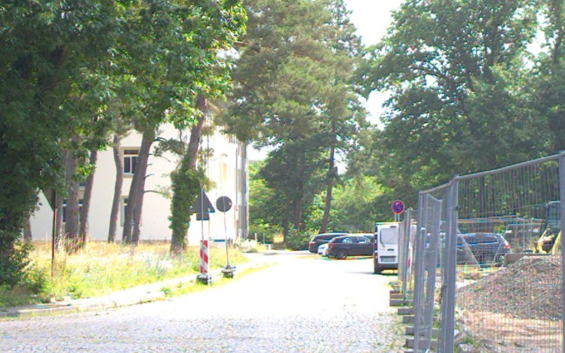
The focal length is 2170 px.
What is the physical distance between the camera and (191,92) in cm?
4653

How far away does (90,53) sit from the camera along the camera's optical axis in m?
48.1

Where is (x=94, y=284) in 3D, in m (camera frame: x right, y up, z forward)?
(-4.44, -2.52, 51.12)

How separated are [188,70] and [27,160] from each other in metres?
4.79

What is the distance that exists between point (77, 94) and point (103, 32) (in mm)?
3883

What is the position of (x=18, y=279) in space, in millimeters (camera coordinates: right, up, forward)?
(-5789, -2235, 47489)

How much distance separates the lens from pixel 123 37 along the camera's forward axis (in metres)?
45.1

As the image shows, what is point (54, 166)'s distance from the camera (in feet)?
154

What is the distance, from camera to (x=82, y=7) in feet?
144

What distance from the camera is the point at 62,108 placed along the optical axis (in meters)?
48.1

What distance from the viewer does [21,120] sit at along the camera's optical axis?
46.7 m

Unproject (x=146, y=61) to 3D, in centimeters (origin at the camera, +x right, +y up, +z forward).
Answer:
(-309, 259, 4935)

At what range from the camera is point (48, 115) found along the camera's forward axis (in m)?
47.0

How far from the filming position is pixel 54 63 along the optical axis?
162ft
